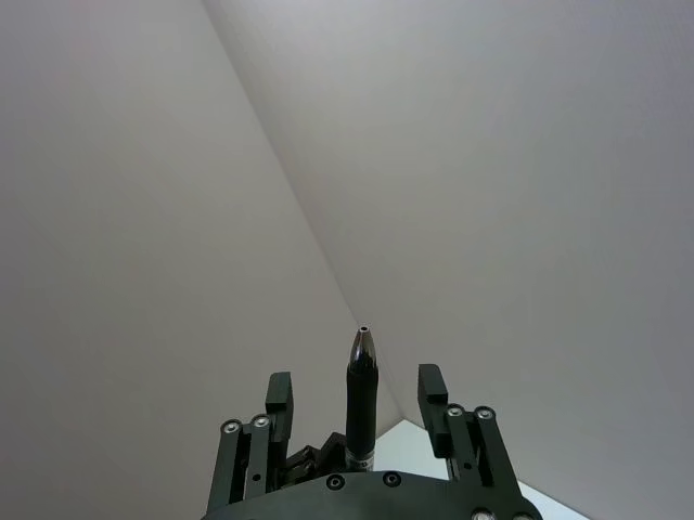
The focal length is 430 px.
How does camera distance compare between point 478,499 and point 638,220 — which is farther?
point 638,220

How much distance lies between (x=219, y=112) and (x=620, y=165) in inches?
26.71

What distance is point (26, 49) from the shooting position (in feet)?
2.147

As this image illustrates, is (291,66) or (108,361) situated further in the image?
(108,361)

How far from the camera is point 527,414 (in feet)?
1.641

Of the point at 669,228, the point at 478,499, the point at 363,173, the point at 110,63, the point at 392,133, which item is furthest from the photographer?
the point at 110,63

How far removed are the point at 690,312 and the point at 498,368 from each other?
24.9 cm

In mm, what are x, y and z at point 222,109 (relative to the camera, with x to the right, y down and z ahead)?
(-222, -276, 780)

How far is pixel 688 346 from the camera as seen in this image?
29.4 cm

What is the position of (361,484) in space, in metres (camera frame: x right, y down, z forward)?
(0.004, 0.052, 0.098)

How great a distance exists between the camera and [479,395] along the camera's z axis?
576 mm

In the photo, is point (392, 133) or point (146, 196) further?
point (146, 196)

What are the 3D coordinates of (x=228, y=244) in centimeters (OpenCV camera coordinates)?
(-20.9, -2.9, 77.1)

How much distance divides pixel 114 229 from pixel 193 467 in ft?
1.394

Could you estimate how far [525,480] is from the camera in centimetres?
57.4

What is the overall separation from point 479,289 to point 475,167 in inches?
5.66

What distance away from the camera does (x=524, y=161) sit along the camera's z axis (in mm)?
343

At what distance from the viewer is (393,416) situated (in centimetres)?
88.0

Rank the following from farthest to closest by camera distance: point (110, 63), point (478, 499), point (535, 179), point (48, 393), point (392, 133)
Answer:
point (110, 63) > point (48, 393) > point (392, 133) > point (535, 179) > point (478, 499)

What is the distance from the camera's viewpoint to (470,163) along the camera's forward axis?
15.58 inches

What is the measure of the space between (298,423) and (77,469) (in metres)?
0.361

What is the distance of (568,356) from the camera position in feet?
1.305

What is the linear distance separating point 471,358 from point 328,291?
1.179 ft
